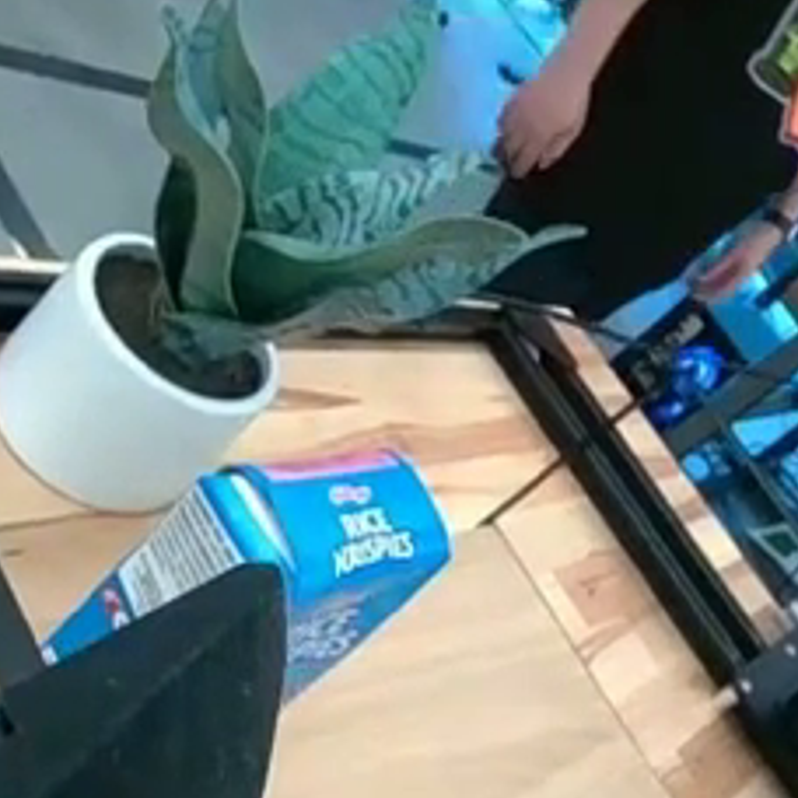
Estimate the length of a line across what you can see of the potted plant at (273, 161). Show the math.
Actual span ≈ 20.8 cm
Opposite edges: (11, 335), (429, 59)
Span in the image = √((429 - 11)² + (335 - 59)²) = 501 px
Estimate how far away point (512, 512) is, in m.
0.723
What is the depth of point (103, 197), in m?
2.237
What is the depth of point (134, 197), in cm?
232.0
